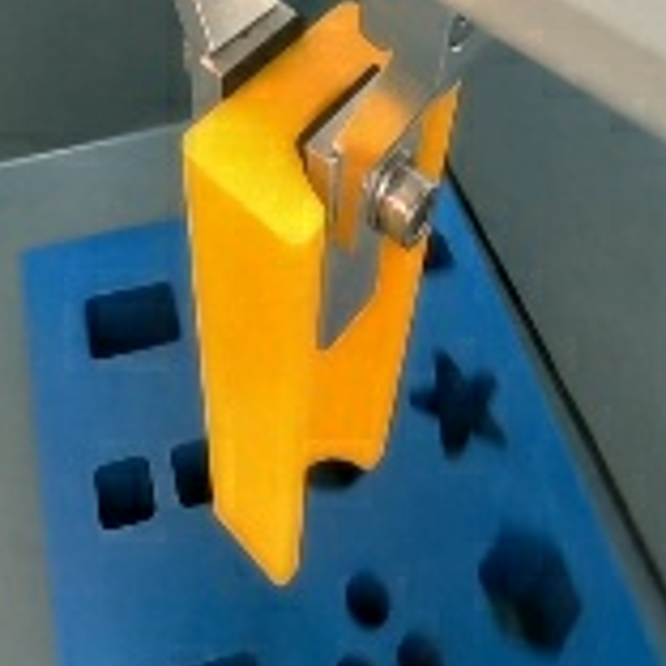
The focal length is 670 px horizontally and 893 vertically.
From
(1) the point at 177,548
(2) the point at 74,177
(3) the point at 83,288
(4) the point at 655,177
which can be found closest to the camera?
(1) the point at 177,548

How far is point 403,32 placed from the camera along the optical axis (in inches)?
4.03

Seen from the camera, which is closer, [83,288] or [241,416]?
[241,416]

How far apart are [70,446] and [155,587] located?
61 mm

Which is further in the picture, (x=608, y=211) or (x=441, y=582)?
(x=608, y=211)

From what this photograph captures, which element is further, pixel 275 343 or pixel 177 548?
pixel 177 548

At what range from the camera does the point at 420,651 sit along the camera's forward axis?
0.27 m

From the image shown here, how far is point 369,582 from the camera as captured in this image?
27.2cm

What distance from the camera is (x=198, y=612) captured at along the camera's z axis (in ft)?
0.82

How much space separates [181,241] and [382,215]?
237 mm

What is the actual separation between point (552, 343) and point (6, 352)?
0.31 meters

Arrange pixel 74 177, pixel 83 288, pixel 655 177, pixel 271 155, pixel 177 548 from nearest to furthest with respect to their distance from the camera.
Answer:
pixel 271 155 < pixel 177 548 < pixel 83 288 < pixel 655 177 < pixel 74 177

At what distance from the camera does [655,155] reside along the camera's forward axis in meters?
0.36

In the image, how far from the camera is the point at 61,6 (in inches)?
15.00

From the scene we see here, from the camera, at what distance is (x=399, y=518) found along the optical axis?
11.15 inches

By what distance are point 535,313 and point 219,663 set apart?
0.828ft

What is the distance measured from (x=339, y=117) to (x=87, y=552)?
19.0 centimetres

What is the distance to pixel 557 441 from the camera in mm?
317

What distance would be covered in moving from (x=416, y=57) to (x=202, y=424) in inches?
8.08

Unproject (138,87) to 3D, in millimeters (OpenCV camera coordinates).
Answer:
(-125, -118, 425)

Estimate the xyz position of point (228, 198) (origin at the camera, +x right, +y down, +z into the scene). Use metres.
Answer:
(-0.018, -0.018, 0.117)

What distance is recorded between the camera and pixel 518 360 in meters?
0.34

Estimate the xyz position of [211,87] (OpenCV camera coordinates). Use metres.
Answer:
(-0.023, -0.035, 0.126)
